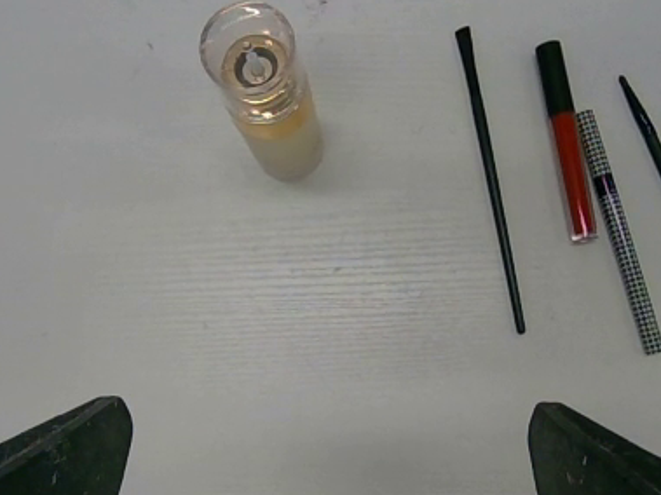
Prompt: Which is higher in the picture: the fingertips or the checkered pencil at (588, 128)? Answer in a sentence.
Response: In the picture, the checkered pencil at (588, 128) appears higher than the fingertips.

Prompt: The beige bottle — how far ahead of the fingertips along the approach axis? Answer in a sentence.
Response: The fingertips would draw even with the beige bottle after a forward move of 154 millimetres.

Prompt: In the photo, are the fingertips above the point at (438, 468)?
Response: Yes.

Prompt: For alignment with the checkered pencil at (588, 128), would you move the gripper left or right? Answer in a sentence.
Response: For alignment with the checkered pencil, the direction of travel is right.

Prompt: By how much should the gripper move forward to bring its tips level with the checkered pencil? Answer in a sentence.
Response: Moving straight along its axis, the tool tip reaches the level of the checkered pencil after 222 millimetres.

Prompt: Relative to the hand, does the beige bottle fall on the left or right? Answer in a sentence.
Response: Relative to my fingers, the beige bottle is on my left.

